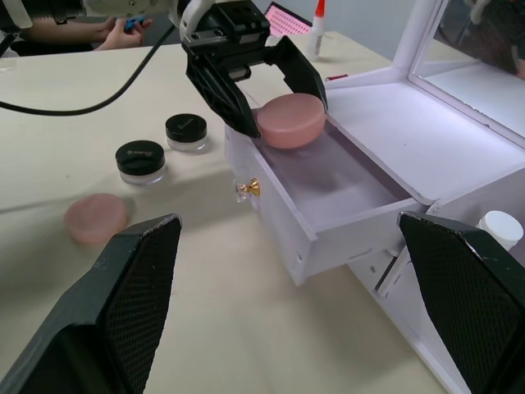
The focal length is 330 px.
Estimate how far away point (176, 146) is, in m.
0.411
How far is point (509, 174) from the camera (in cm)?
21.4
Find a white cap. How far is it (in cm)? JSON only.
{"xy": [500, 225], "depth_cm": 19.3}
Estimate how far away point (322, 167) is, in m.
0.281
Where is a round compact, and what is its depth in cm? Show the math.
Pixel: (141, 162)
Edge pixels: (117, 166), (164, 159)
Size in pixels = √((164 − 117)² + (166 − 159)²) = 48 px
Physical size ≈ 4.9 cm
Depth = focal length × physical size ÷ size in pixels = 330 × 4.9 ÷ 48 = 33.7 cm
